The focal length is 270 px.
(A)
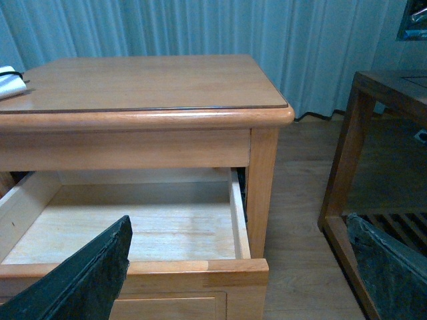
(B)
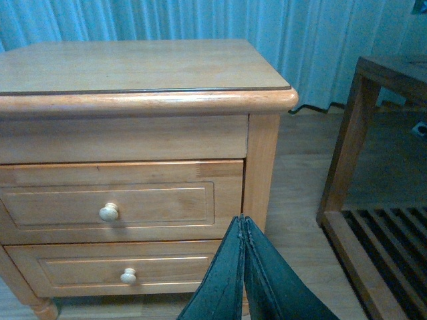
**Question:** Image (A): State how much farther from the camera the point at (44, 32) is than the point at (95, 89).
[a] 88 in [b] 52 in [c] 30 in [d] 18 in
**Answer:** [c] 30 in

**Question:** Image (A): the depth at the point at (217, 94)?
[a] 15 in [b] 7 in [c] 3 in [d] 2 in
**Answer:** [a] 15 in

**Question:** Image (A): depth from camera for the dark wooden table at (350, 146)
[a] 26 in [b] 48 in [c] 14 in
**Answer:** [a] 26 in

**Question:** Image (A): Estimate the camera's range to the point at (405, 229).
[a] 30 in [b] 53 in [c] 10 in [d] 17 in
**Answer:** [a] 30 in

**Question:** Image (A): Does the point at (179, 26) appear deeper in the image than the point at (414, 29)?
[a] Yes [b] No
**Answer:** [a] Yes

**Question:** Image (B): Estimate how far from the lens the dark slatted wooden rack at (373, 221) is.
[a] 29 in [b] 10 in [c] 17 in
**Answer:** [a] 29 in

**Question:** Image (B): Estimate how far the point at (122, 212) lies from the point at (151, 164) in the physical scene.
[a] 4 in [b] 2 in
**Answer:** [a] 4 in

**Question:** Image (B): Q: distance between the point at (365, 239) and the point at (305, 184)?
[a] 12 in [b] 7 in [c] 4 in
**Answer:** [a] 12 in

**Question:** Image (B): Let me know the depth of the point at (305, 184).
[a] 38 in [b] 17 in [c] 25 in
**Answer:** [a] 38 in

